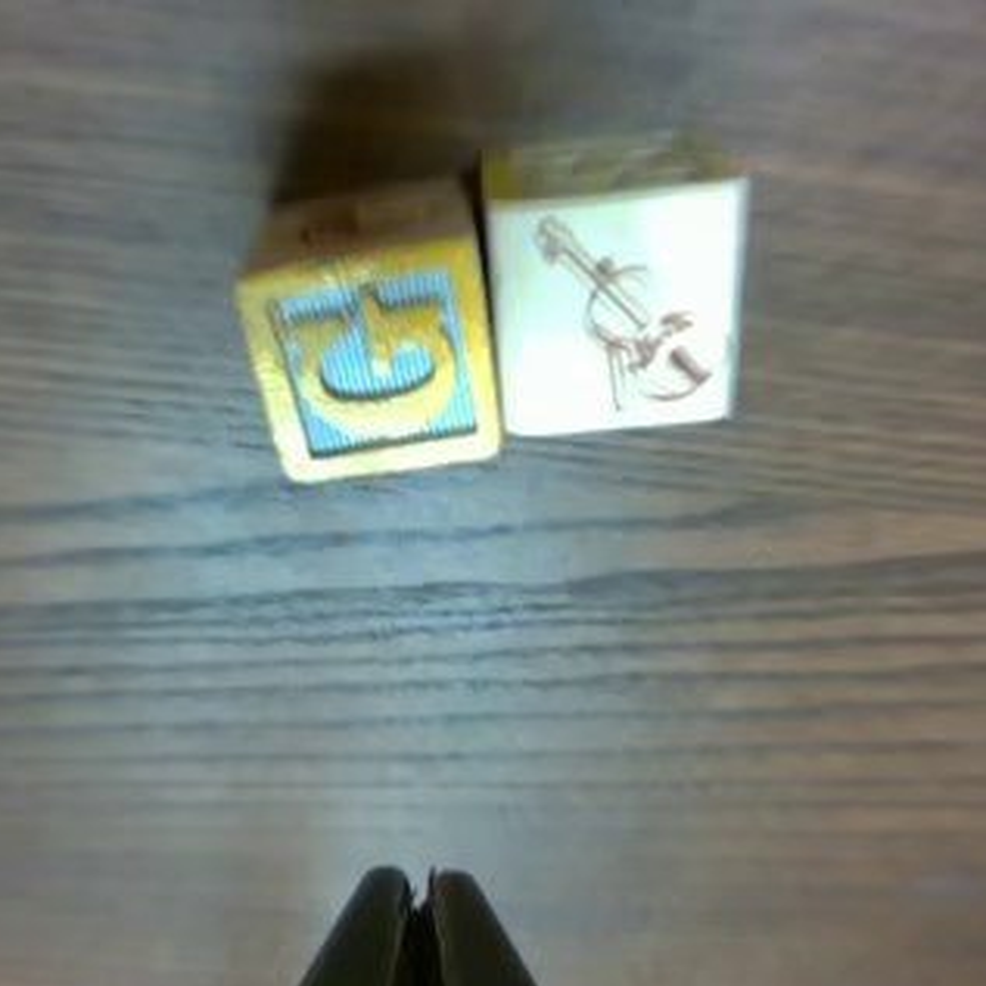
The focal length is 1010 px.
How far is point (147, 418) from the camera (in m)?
0.164
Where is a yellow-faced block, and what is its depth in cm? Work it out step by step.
Location: (365, 281)
Edge pixels: (250, 350), (488, 316)
Size in the image = sqrt((488 - 250)^2 + (350 - 316)^2) = 240 px
True size ≈ 2.9 cm
Distance = focal length * true size / size in the image = 1010 * 2.9 / 240 = 12.2 cm
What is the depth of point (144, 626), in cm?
18.8
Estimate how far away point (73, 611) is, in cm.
18.6
